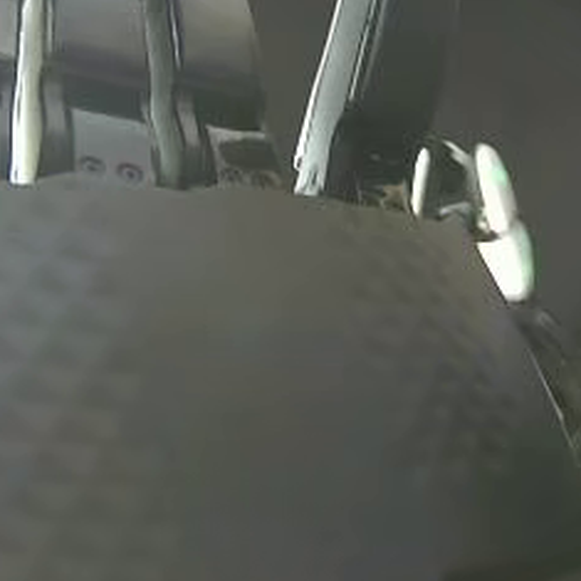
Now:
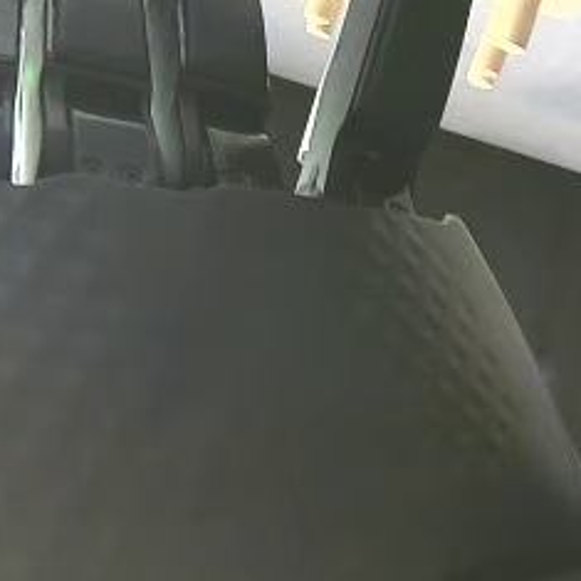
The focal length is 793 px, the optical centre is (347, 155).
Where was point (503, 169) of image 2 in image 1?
out of view
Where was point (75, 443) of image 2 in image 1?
on the gripper
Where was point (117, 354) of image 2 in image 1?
on the gripper
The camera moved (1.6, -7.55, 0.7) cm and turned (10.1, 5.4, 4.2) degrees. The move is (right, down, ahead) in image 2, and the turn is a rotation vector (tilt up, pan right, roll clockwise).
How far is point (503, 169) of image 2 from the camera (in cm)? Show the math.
Match in image 1: out of view, so can't triangulate
Depth ~ 84.7 cm
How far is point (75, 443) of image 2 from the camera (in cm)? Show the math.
Match in image 1: it moves with the camera, so can't triangulate
Depth ~ 6.1 cm
